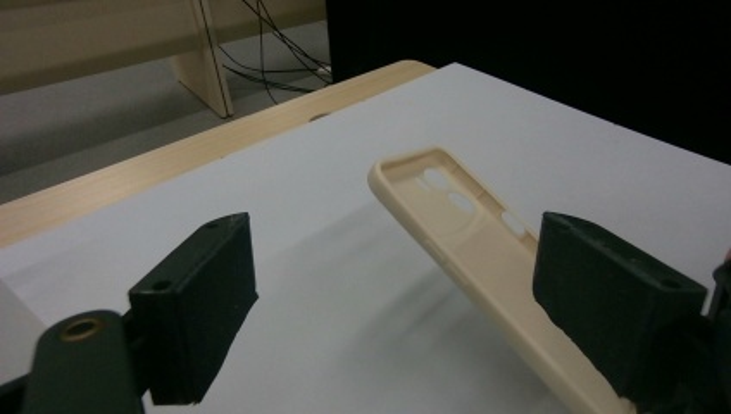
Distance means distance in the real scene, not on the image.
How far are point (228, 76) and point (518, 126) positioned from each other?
196.2 cm

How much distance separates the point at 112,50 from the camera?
139.6 cm

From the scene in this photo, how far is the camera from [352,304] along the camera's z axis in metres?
0.272

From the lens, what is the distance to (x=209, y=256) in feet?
0.246

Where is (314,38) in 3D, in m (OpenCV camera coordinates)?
(-0.306, -1.029, 2.272)

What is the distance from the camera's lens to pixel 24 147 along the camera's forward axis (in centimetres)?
162.5

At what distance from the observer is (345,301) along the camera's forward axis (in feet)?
0.897

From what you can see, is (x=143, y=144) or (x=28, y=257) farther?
(x=143, y=144)

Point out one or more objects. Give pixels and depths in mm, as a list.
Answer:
- case (466, 230): 216 mm

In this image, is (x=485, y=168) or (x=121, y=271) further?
(x=485, y=168)

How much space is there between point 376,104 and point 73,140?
1.786 meters

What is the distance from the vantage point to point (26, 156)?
5.173 ft

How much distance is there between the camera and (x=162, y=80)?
6.921ft

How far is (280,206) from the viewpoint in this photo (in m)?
0.346

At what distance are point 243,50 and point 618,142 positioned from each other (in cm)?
217.4

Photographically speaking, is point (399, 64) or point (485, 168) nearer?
point (485, 168)

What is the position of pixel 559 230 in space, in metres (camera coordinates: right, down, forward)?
(0.048, 0.006, 0.091)

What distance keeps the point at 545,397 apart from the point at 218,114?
6.263 ft
